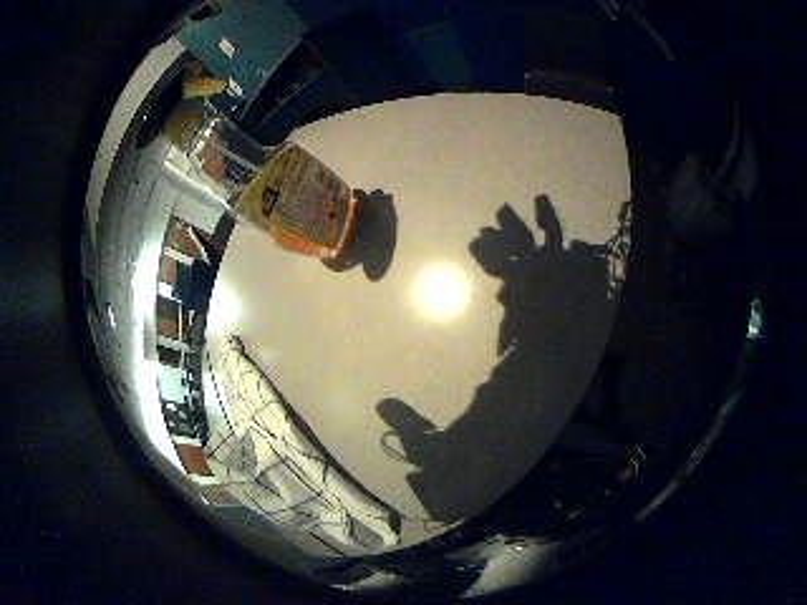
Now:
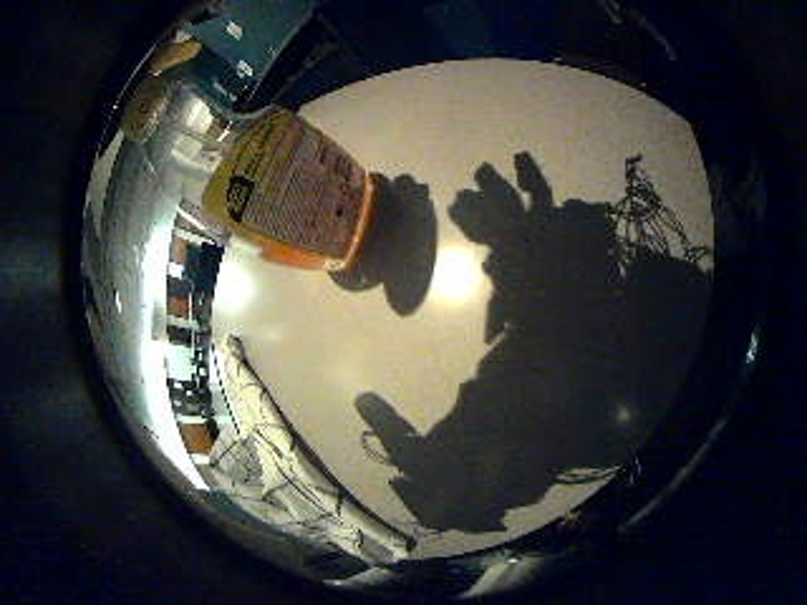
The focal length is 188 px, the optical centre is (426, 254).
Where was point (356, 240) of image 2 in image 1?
[343, 236]
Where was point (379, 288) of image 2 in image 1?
[359, 268]
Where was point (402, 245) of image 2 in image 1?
[375, 237]
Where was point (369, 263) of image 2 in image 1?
[353, 253]
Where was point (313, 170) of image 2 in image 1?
[315, 187]
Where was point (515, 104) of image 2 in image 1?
[456, 133]
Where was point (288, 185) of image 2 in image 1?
[299, 196]
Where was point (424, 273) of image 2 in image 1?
[389, 253]
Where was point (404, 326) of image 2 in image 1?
[376, 290]
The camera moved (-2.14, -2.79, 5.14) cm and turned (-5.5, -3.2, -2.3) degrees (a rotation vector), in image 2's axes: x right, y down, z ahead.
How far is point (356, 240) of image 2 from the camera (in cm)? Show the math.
Match in image 1: (343, 236)
Lens distortion: small
Corrected for the turn = (343, 236) rotated by (5.5, 3.2, 2.3) degrees = (355, 215)
Shift in y = 215 - 240 = -25 px
Pixels from centre = 215 - 254 = -39 px
Depth = (focal length * move down - pixels from centre * move ahead) / shift = (188 * (-2.79) - (-39) * 5.14) / (-25) = (-524.52 - (-200.46)) / (-25) = -324.06 / (-25) = 13.0 cm
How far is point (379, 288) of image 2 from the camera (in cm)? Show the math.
Match in image 1: (359, 268)
Lens distortion: small
Corrected for the turn = (359, 268) rotated by (5.5, 3.2, 2.3) degrees = (371, 247)
Shift in y = 247 - 288 = -41 px
Pixels from centre = 247 - 254 = -7 px
Depth = (focal length * move down - pixels from centre * move ahead) / shift = (188 * (-2.79) - (-7) * 5.14) / (-41) = (-524.52 - (-35.98)) / (-41) = -488.54 / (-41) = 11.9 cm
